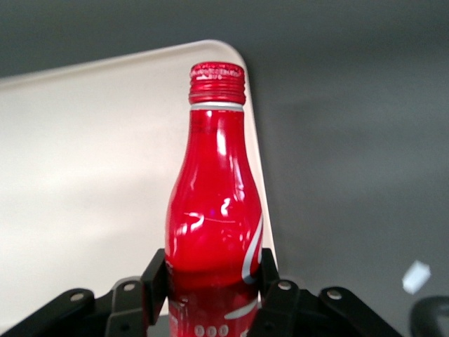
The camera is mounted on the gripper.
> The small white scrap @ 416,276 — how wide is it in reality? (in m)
0.024 m
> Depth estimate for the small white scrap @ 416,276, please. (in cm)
28.4 cm
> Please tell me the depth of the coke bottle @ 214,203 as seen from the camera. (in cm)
11.9 cm
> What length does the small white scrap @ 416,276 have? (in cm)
3.6 cm
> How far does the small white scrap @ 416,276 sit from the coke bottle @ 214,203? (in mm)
282 mm
